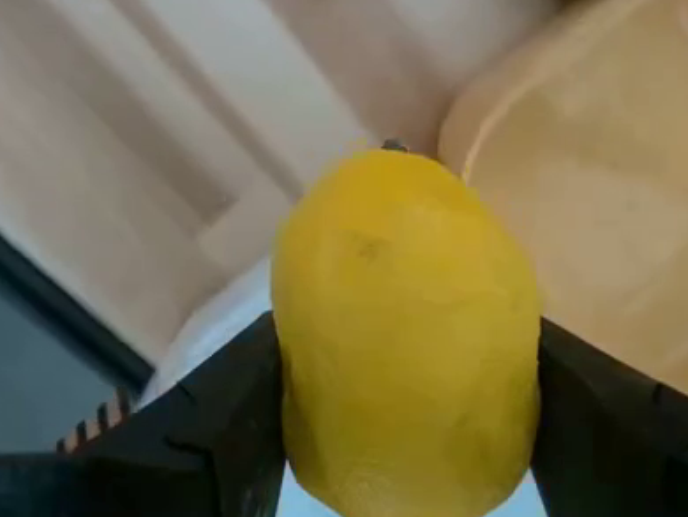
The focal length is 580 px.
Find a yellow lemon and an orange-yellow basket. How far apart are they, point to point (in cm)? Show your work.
Yellow lemon: at (404, 334), depth ≈ 8.4 cm
Orange-yellow basket: at (657, 221), depth ≈ 26.5 cm
Difference across the image ≈ 13.7 cm
Depth difference = 26.5 - 8.4 = 18.1 cm
Total distance = √(difference across the image² + depth difference²) = √(13.7² + 18.1²) = 22.7 cm
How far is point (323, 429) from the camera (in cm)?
8.8
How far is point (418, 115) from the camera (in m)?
0.238
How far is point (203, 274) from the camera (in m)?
0.252
